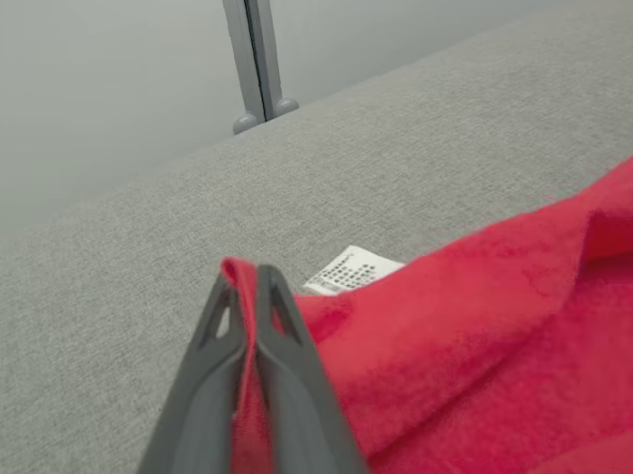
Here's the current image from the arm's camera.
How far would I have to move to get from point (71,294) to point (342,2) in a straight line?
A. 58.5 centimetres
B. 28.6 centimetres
A.
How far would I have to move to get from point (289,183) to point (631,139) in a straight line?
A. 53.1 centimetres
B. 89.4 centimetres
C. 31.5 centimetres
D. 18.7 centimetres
D.
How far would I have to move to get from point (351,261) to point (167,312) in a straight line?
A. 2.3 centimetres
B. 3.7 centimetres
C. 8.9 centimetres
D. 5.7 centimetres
C.
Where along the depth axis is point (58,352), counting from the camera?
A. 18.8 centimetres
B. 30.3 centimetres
A.
